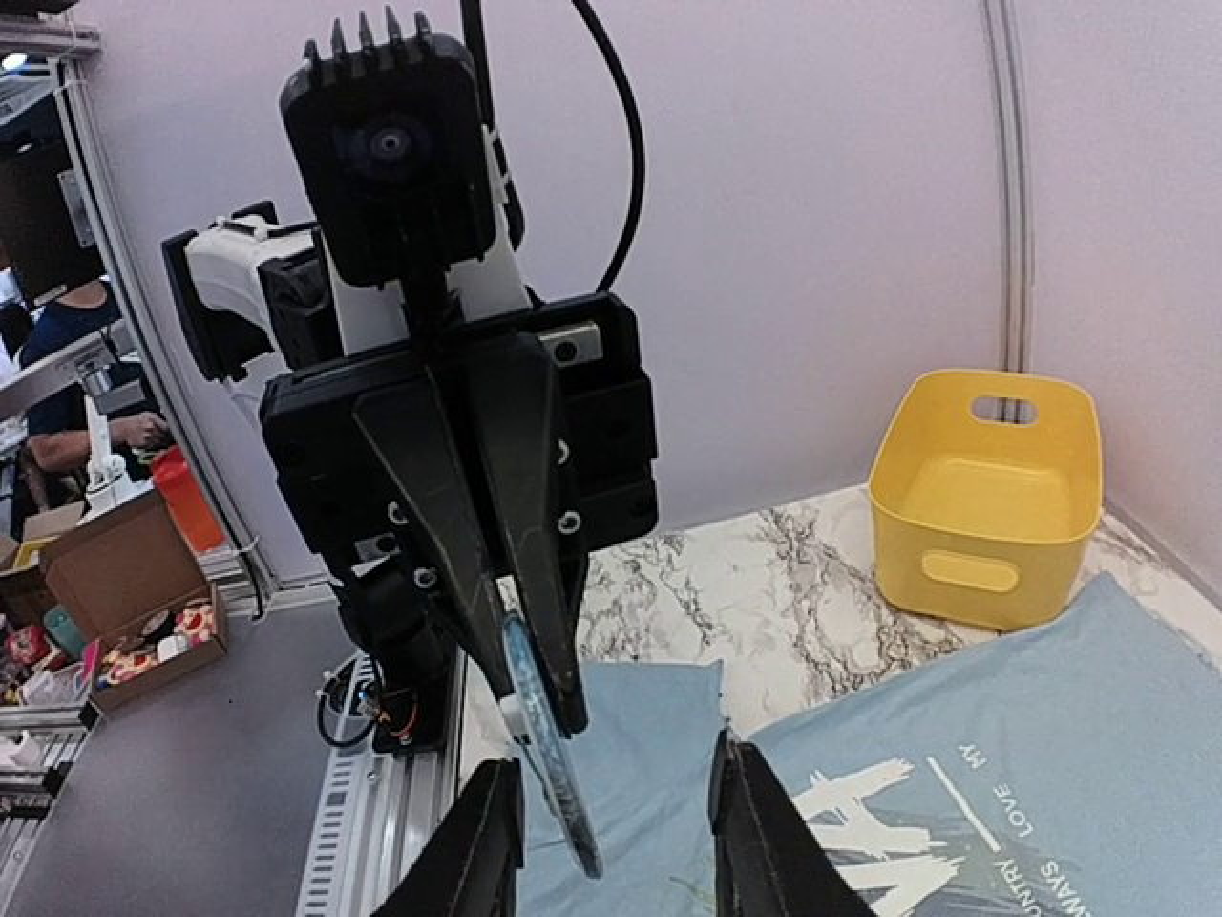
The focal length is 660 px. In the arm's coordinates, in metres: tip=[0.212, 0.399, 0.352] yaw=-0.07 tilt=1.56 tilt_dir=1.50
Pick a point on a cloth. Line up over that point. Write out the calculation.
Cloth: pixel (1033, 772)
Spot straight below the gripper: below the image
Gap right in the image: about 0.255 m
Gap up in the image: about 0.158 m
Image right, in the arm's axes = (cos(yaw), sin(yaw)) = (cos(-0.07), sin(-0.07)) = (0.998, -0.070)
Image up, in the arm's axes = (-sin(yaw), cos(yaw)) = (0.070, 0.998)
Move = gap right * image right + gap up * image up = 0.255 * (0.998, -0.070) + 0.158 * (0.070, 0.998) = (0.266, 0.140) m
Target = tip + move = (0.212, 0.399) + (0.266, 0.140) = (0.478, 0.539) m
Length of the move = sqrt(0.266^2 + 0.140^2) = 0.301 m
Lined up already (within 0.02 m)? 0.301 >= 0.02, so no
